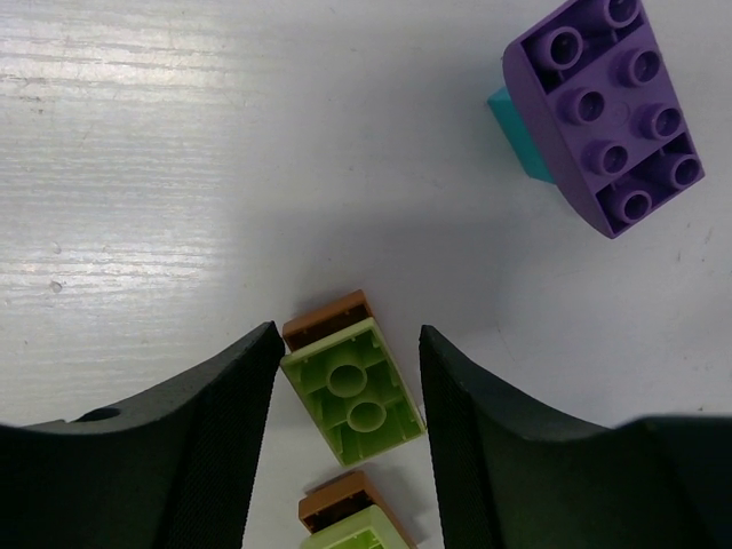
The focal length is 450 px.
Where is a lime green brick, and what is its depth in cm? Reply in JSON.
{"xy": [344, 376], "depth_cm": 13.5}
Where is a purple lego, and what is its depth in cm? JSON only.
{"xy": [588, 82], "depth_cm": 11.1}
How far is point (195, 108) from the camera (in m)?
0.135
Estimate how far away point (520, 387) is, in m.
0.188
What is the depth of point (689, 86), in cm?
15.1
